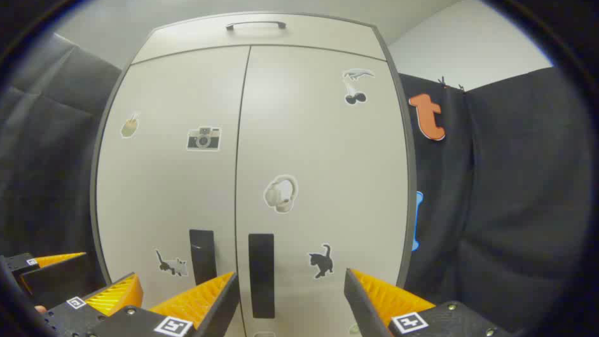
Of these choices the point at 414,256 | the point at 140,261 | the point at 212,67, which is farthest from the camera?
the point at 414,256

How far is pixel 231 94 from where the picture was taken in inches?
8.42

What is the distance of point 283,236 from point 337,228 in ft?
0.18

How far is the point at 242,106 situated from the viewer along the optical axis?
0.21m

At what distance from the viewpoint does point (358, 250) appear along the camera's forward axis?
0.645ft

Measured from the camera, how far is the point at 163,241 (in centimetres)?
17.4

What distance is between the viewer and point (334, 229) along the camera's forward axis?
19.8cm

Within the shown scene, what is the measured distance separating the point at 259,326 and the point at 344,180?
216mm

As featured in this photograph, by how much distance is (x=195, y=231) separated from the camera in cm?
18.0

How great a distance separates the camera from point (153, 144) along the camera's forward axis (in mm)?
193

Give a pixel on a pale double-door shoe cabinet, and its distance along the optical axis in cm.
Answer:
(263, 147), 20.6 cm

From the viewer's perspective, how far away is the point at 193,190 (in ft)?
0.62

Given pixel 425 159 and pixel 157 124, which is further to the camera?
pixel 425 159

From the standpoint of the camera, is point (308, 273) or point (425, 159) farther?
point (425, 159)

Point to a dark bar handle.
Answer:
(281, 25)

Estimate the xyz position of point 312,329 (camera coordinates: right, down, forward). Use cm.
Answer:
(1.9, 21.6, 17.4)

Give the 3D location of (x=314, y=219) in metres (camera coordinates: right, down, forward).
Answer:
(0.015, 0.057, 0.198)

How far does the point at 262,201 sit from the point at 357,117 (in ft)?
0.49

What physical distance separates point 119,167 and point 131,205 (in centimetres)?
5.8
